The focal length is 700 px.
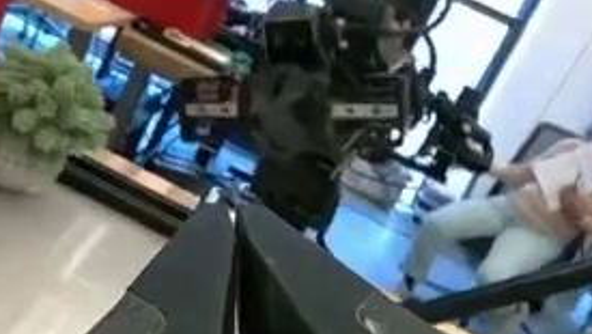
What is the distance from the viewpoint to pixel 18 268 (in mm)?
551

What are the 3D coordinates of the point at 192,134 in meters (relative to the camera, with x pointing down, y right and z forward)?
(-0.027, -0.089, 0.589)

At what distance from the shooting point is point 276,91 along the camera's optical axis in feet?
1.86

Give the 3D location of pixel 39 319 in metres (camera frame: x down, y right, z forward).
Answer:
(0.114, -0.190, 0.500)

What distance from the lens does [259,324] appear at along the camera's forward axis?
0.09 meters

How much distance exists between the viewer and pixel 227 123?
58.2 centimetres

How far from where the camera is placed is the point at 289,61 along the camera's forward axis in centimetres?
58.0

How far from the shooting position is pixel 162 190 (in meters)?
0.81

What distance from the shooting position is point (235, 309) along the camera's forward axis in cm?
8.6

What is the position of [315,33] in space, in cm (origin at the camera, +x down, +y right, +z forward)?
(-10.7, 1.4, 56.6)

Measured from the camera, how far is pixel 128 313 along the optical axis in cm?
6.9

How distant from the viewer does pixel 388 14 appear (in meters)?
0.64
